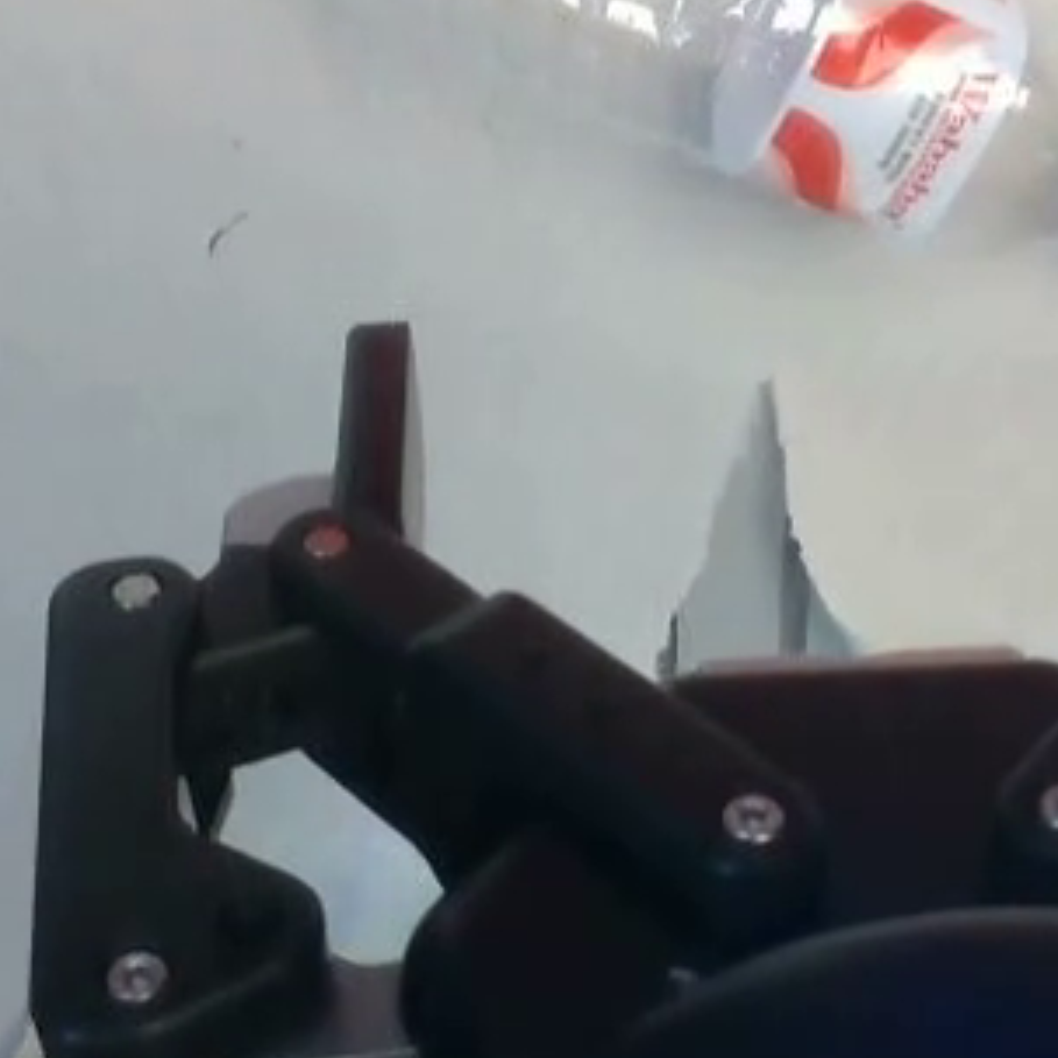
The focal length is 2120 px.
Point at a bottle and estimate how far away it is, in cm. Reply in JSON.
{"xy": [748, 29], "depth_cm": 48.7}
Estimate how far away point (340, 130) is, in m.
0.552
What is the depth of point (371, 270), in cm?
57.6
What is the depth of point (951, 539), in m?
0.626
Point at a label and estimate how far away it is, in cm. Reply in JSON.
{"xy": [913, 82], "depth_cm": 48.1}
